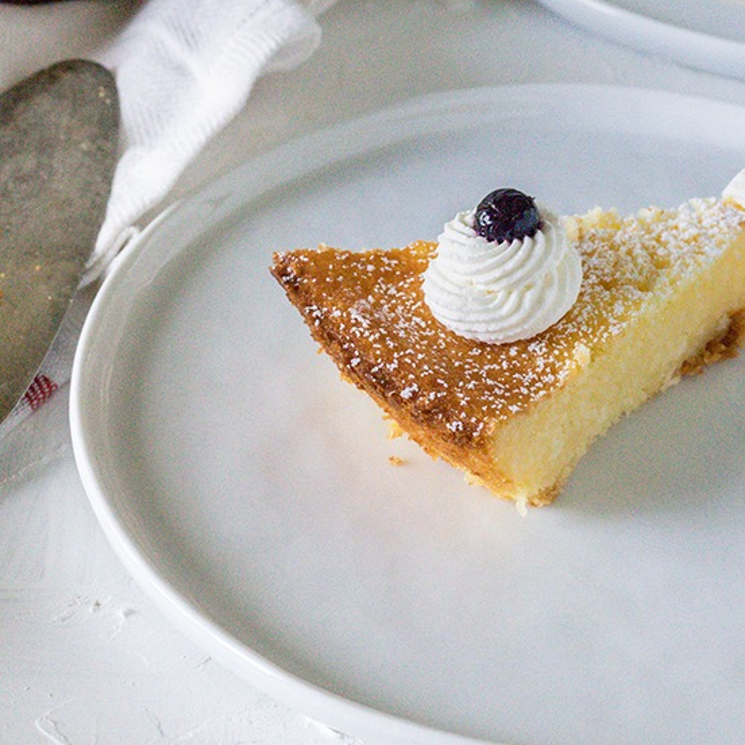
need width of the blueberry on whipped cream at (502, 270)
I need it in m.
0.032 metres
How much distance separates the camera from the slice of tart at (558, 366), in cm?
49.3 centimetres
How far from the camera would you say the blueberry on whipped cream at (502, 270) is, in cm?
49.2 centimetres
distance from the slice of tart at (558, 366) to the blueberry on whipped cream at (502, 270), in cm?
2.3 centimetres
